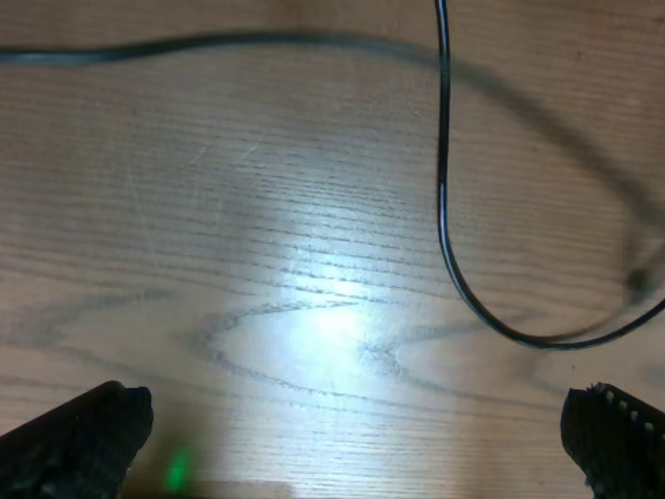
Q1. Which is nearer to us in this shot, the spot at 423,341 or the spot at 416,132?
A1. the spot at 416,132

Q2. How much distance lies between the spot at 173,180 and the spot at 631,323, point to point?
A2. about 285mm

Q3. Need depth of the spot at 470,189 from the camera.
A3. about 232mm

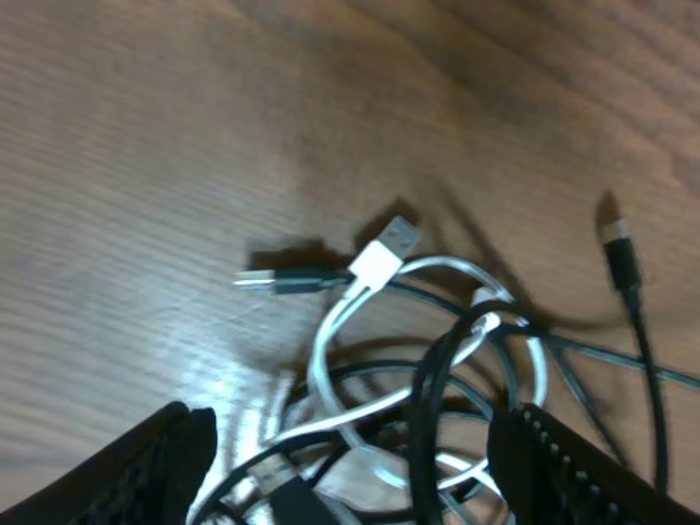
Q4. Which is nearer to us in this shot, the spot at 126,142 or the spot at 143,425?
A4. the spot at 143,425

Q5. How much distance lies between the spot at 662,505 and the spot at 126,142, point to point?
A5. about 176mm

Q6. Need depth of the spot at 661,242 from the camera.
A6. about 187mm

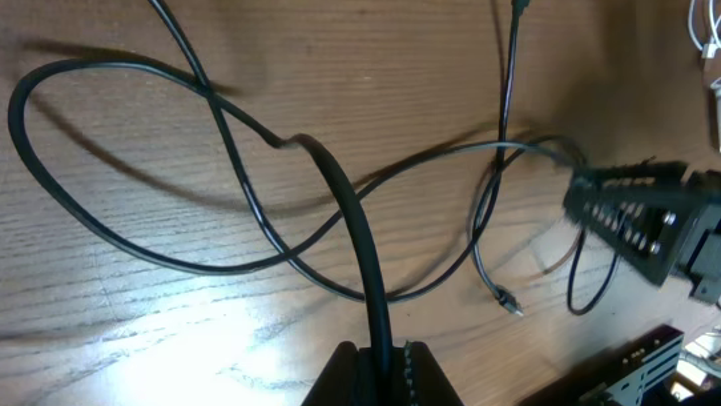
Q7. Which is nearer to us in this shot, the spot at 297,83 or the spot at 37,31?
A7. the spot at 37,31

Q8. How much distance lies between the spot at 280,199 and the spot at 286,124, point to point?
A8. about 42mm

Q9. Need depth of the spot at 405,163 from the camera.
A9. about 284mm

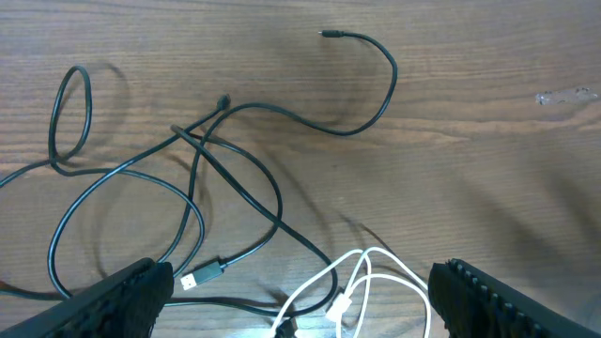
Q10. Which is nearer to us in this shot, the spot at 107,247 or the spot at 177,69?
A10. the spot at 107,247

Q11. How much distance lies between the spot at 586,183 and the spot at 137,215, point to point?
A11. about 496mm

Q12. Need depth of the spot at 196,303 from the camera.
A12. about 293mm

